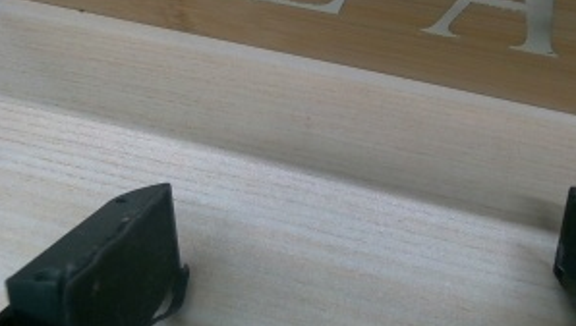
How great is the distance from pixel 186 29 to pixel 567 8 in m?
0.108

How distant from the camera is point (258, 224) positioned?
0.108 meters

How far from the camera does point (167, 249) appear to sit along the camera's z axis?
8.2 cm

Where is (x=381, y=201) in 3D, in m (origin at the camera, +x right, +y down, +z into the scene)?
(0.025, 0.010, 0.108)

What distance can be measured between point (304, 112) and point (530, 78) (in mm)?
63

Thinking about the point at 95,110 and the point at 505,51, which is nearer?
the point at 505,51

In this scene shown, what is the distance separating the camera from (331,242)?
104 mm

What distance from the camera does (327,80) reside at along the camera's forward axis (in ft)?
0.422

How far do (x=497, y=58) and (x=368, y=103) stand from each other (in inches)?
1.46

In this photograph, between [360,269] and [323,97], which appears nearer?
[360,269]

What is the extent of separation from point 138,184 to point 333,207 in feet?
0.173

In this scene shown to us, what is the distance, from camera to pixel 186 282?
102 mm

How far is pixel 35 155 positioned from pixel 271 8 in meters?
0.078

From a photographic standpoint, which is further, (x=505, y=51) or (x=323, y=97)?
(x=323, y=97)

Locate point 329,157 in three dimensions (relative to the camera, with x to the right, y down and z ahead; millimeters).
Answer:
(12, -2, 116)

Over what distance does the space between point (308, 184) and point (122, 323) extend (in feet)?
0.189

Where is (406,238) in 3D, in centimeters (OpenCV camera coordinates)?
(3.0, 1.9, 10.2)

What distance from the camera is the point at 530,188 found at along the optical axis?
0.347ft

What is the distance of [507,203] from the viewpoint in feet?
0.342

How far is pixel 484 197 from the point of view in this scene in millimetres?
106

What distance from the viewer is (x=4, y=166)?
0.123 meters
